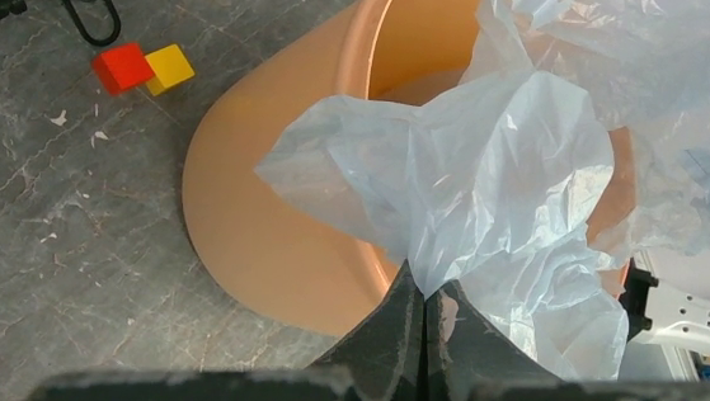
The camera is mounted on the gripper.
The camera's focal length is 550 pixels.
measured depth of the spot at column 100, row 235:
39.4 centimetres.
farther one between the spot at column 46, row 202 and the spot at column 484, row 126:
The spot at column 46, row 202.
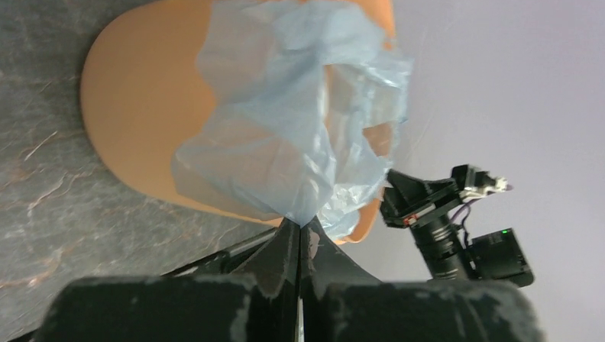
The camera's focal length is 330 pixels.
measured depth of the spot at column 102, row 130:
29.0 centimetres.
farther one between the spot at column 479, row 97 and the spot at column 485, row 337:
The spot at column 479, row 97.
